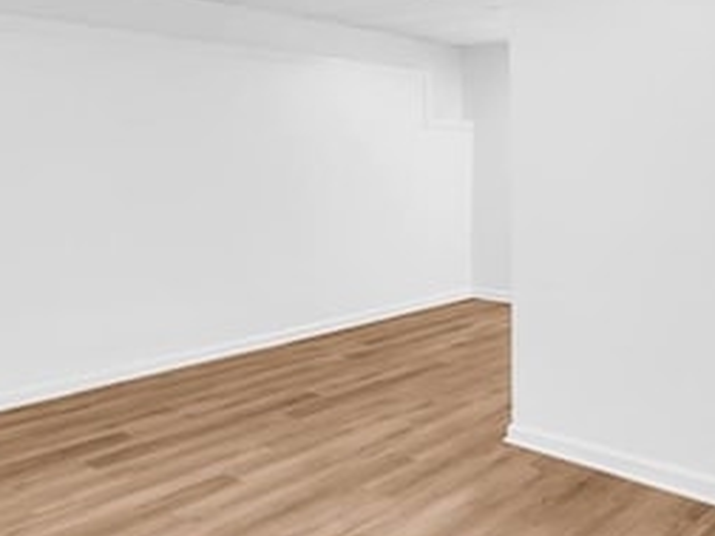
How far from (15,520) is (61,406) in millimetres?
1417

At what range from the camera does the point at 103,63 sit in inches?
186

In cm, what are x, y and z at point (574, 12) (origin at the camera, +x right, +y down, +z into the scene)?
(96, -113, 324)

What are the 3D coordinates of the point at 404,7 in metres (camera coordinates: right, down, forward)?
(0.35, -1.89, 5.36)

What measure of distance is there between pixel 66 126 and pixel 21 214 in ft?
1.83

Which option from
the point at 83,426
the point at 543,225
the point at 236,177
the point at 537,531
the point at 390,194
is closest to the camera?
the point at 537,531

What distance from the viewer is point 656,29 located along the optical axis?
9.82 feet

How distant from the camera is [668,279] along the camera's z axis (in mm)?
3107

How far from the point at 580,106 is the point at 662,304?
2.98ft

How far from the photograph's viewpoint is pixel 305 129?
5884mm

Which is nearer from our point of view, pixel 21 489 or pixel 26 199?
pixel 21 489

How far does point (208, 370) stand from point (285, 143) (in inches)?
66.6

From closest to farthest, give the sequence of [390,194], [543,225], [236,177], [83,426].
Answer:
[543,225], [83,426], [236,177], [390,194]

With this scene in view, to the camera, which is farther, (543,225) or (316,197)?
(316,197)

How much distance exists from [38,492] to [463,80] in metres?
5.20

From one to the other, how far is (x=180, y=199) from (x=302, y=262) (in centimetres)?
117

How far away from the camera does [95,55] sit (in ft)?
15.4

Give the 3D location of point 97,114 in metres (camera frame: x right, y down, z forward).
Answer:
(-1.53, -0.95, 4.75)

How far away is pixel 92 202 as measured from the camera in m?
4.80

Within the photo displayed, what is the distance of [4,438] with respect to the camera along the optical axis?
4.13 m

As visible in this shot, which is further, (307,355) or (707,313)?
(307,355)

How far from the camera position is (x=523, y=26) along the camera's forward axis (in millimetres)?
3429

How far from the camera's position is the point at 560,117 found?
11.0ft
